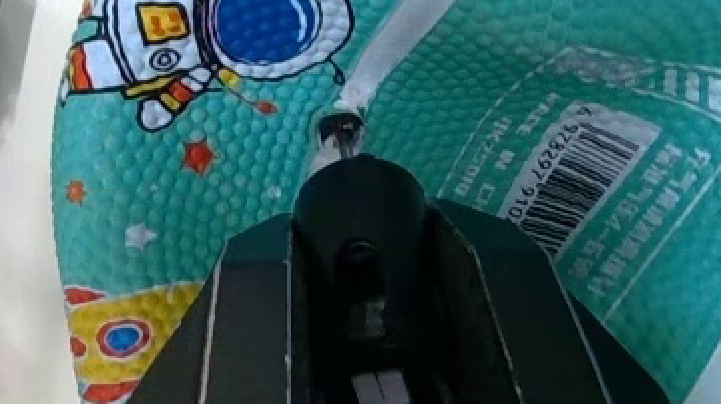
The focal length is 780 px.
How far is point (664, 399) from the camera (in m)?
0.067
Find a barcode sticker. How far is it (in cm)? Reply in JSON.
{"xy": [596, 144], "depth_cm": 10.0}
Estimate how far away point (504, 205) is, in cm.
10.2
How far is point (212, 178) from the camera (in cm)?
11.0
